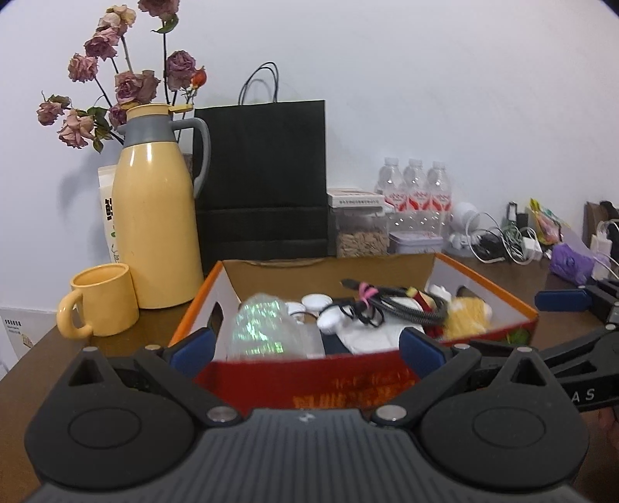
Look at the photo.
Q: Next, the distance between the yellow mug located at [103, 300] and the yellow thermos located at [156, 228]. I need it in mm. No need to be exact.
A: 128mm.
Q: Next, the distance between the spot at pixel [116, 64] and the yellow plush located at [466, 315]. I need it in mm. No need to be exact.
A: 871mm.
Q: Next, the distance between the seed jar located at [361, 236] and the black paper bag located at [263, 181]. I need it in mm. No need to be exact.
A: 211mm.
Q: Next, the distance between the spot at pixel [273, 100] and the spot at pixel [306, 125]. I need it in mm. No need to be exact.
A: 134mm.
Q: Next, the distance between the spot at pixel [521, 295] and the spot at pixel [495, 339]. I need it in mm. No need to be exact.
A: 305mm.
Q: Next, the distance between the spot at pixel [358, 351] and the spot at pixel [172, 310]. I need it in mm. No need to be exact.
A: 296mm.
